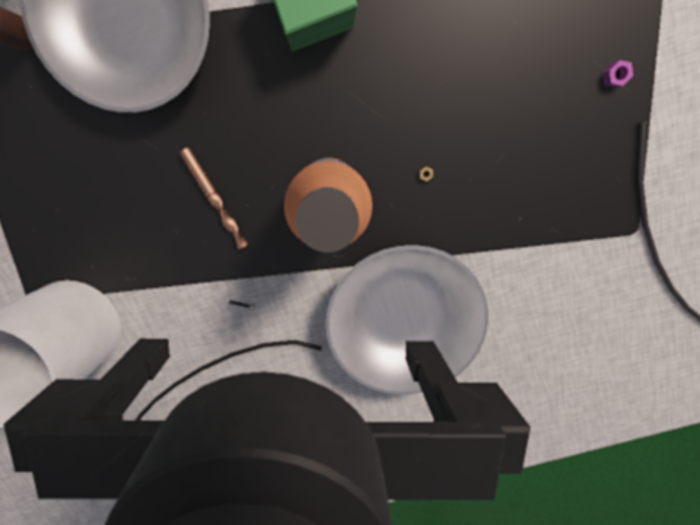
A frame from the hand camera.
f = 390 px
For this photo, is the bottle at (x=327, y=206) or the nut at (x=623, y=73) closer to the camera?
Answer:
The bottle
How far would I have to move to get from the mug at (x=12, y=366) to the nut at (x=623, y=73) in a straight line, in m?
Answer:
0.557 metres
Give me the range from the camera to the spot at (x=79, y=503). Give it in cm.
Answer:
41.2 centimetres
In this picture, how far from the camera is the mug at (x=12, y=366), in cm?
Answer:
31.9 centimetres
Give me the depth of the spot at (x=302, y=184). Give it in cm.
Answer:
20.9 centimetres
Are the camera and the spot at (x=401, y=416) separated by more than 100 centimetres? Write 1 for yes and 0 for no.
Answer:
0
